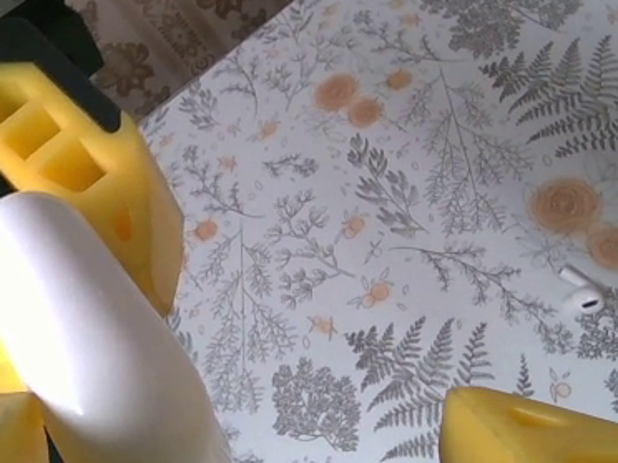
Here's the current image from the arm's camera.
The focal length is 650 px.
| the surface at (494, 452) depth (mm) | 82 |
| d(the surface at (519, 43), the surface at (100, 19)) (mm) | 409 |
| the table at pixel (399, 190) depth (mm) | 487 |
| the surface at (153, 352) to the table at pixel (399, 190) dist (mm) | 405 |
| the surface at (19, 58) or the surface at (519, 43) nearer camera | surface at (19, 58) |
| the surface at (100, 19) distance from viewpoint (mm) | 642 |
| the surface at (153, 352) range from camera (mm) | 94 |
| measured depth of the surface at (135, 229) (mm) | 124 |
